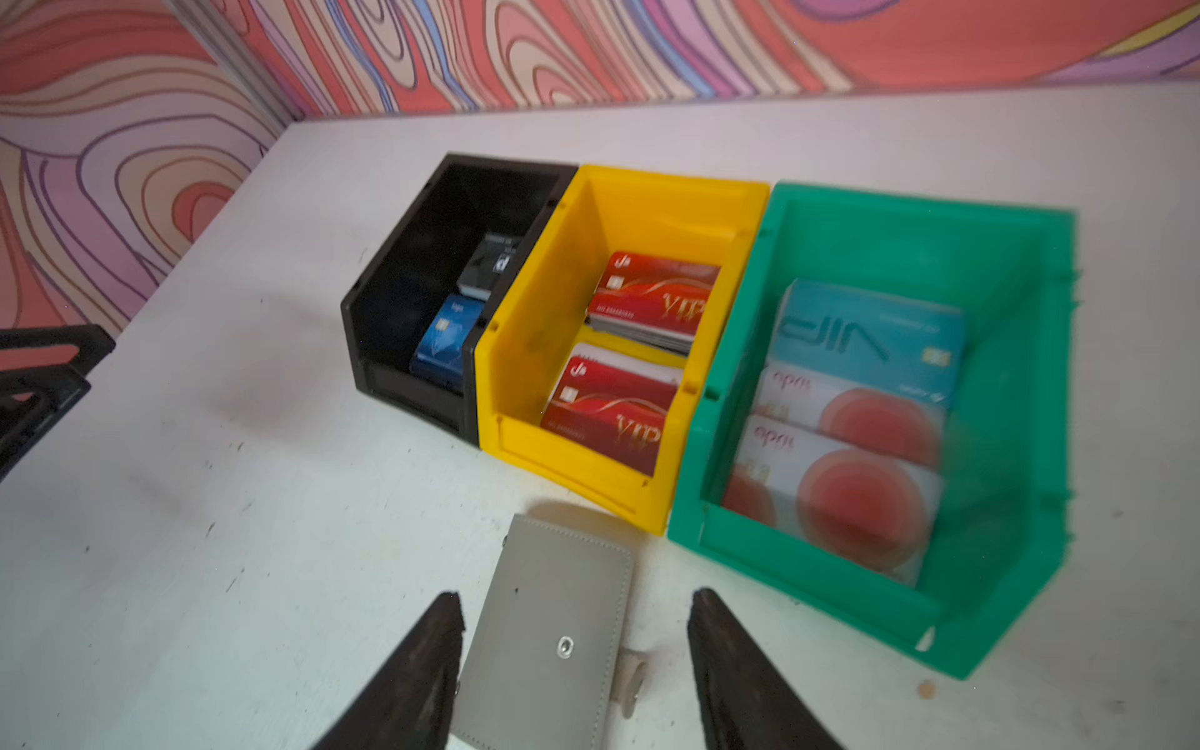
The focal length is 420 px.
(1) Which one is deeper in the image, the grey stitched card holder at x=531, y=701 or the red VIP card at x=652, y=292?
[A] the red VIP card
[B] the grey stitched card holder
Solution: [A] the red VIP card
